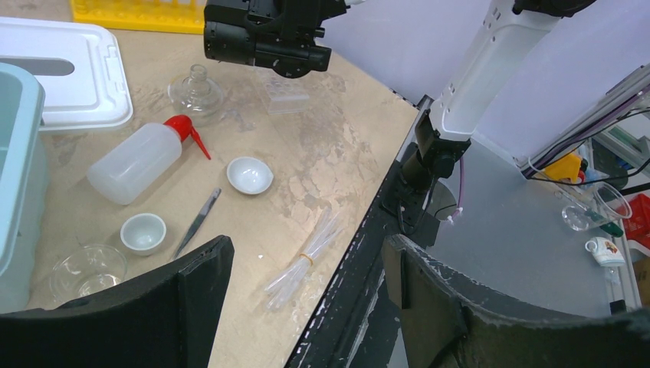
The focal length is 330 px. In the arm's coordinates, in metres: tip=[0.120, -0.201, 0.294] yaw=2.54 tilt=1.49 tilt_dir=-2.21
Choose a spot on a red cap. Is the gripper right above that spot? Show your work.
Red cap: pixel (179, 122)
Where the gripper would land: (231, 356)
Error right in the picture ≈ -0.125 m
Error up in the picture ≈ 0.278 m
Picture right, in the arm's axes = (cos(yaw), sin(yaw)) = (cos(2.54), sin(2.54)) = (-0.824, 0.566)
Picture up, in the arm's axes = (-sin(yaw), cos(yaw)) = (-0.566, -0.824)
Move = error right · picture right + error up · picture up = -0.125 · (-0.824, 0.566) + 0.278 · (-0.566, -0.824) = (-0.054, -0.300) m
Goal = tip + move = (0.120, -0.201) + (-0.054, -0.300) = (0.066, -0.501) m
Distance to move = √((-0.054)² + (-0.300)²) = 0.305 m
Lined up (within 0.02 m)? 0.305 ≥ 0.02, so no
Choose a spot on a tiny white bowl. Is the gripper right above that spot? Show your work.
Tiny white bowl: pixel (249, 172)
Where the gripper would land: (231, 356)
Error right in the picture ≈ -0.018 m (measured parallel to the ground, though from here the point appears right of the landing spot)
Error up in the picture ≈ 0.241 m
Picture right, in the arm's axes = (cos(yaw), sin(yaw)) = (cos(2.54), sin(2.54)) = (-0.824, 0.566)
Picture up, in the arm's axes = (-sin(yaw), cos(yaw)) = (-0.566, -0.824)
Move = error right · picture right + error up · picture up = -0.018 · (-0.824, 0.566) + 0.241 · (-0.566, -0.824) = (-0.122, -0.209) m
Goal = tip + move = (0.120, -0.201) + (-0.122, -0.209) = (-0.002, -0.410) m
Distance to move = √((-0.122)² + (-0.209)²) = 0.242 m
Lined up (within 0.02 m)? 0.242 ≥ 0.02, so no
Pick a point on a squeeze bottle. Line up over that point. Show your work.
Squeeze bottle: pixel (125, 172)
Where the gripper would land: (231, 356)
Error right in the picture ≈ -0.159 m
Error up in the picture ≈ 0.175 m
Picture right, in the arm's axes = (cos(yaw), sin(yaw)) = (cos(2.54), sin(2.54)) = (-0.824, 0.566)
Picture up, in the arm's axes = (-sin(yaw), cos(yaw)) = (-0.566, -0.824)
Move = error right · picture right + error up · picture up = -0.159 · (-0.824, 0.566) + 0.175 · (-0.566, -0.824) = (0.032, -0.234) m
Goal = tip + move = (0.120, -0.201) + (0.032, -0.234) = (0.152, -0.435) m
Distance to move = √(0.032² + (-0.234)²) = 0.236 m
Lined up before moving (within 0.02 m)? 0.236 ≥ 0.02, so no
